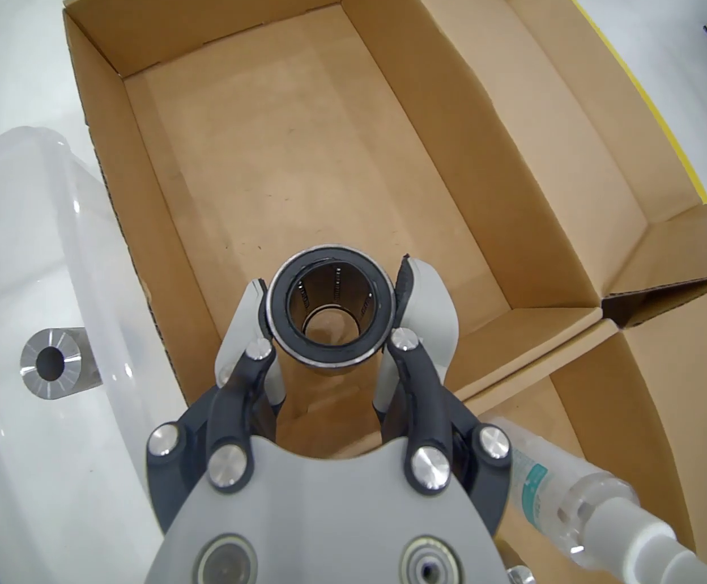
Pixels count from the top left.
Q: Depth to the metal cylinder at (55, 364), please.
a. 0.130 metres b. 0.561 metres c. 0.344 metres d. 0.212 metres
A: a.
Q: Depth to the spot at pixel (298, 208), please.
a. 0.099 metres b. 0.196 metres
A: b.
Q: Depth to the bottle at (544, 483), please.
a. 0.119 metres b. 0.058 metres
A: a.
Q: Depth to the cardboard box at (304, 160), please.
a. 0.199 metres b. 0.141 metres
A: a.
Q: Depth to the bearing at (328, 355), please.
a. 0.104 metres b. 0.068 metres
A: a.
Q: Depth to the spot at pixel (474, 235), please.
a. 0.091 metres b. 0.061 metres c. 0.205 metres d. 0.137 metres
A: c.
